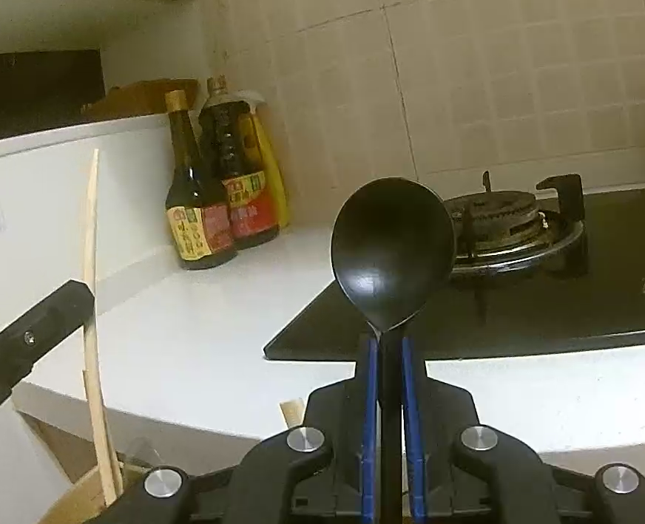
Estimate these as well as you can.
The additional distance from the camera to the white countertop @ <214, 344>, beyond the black ladle @ <390, 242>, is 276 millimeters.
Along the camera's viewing axis, the spot at pixel <584, 511> is 58 millimeters out.
The photo places the spot at pixel <271, 60> at a depth of 796 millimeters.
By my estimate, the spot at pixel <345, 360> is 315 millimeters from the camera.
The depth at the spot at pixel <93, 80> is 938 millimeters.
For the spot at pixel <194, 31> versus the spot at pixel <133, 256>, closer to the camera is the spot at pixel <133, 256>.
